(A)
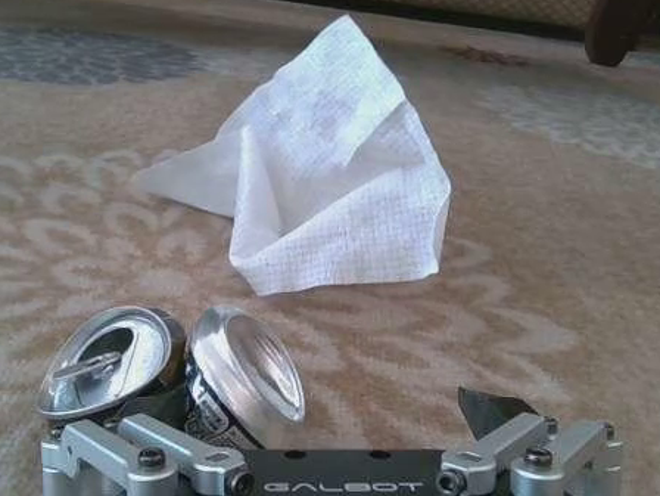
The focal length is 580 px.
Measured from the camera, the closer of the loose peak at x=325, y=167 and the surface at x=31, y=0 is the loose peak at x=325, y=167.
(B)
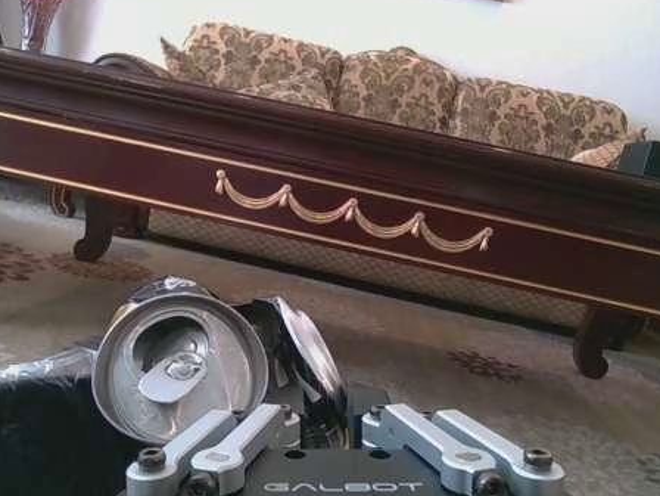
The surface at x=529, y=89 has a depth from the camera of 262.9 cm.
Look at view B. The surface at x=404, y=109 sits 262.1 cm from the camera.
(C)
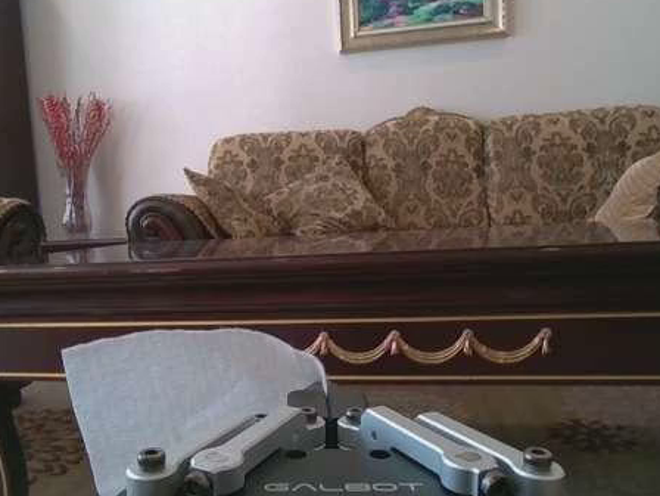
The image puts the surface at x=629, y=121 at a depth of 245.6 cm.
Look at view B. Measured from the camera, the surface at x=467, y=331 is 187.6 cm away.
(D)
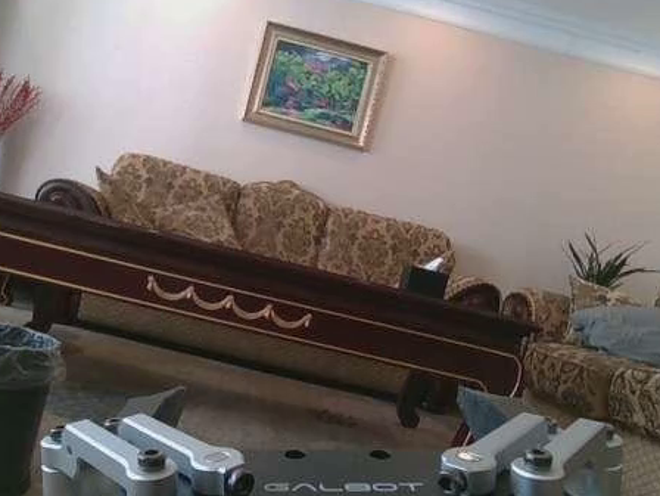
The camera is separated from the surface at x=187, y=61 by 361.1 cm.
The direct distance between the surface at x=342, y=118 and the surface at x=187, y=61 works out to 103.6 cm.
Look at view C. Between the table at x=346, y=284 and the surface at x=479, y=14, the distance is 234.1 cm.
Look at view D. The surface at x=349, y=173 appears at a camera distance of 368.6 cm.
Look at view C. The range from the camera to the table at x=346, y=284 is 87.9 cm.
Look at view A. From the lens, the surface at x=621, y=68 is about 141.9 cm away.
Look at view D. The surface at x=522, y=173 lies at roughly 379.5 cm from the camera.
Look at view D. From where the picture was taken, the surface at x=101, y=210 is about 265.9 cm away.
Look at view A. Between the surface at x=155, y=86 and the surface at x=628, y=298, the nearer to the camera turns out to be the surface at x=628, y=298.
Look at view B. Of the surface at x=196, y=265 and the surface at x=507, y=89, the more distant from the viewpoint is the surface at x=507, y=89.
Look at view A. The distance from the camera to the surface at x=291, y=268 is 31.8 cm.
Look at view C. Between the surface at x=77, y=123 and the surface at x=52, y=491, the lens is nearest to the surface at x=52, y=491.
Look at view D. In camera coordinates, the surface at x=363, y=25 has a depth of 373.4 cm.
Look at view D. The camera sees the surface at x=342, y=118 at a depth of 369.1 cm.
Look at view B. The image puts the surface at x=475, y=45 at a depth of 286.4 cm.
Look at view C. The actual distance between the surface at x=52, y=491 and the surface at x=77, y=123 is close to 231.6 cm.
